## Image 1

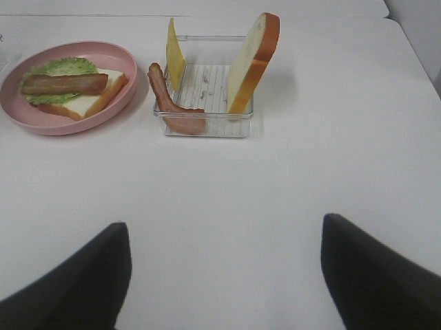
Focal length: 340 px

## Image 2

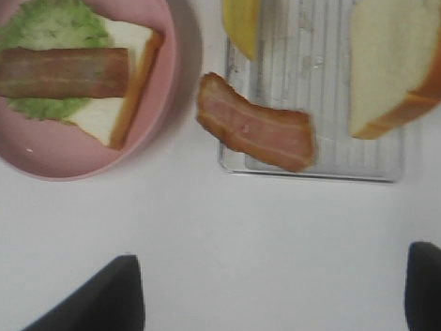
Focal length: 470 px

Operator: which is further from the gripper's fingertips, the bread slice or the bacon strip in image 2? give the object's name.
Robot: bacon strip
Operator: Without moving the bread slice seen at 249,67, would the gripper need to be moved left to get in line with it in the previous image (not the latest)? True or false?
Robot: false
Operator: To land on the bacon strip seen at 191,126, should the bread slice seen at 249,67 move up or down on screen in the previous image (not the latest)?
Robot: down
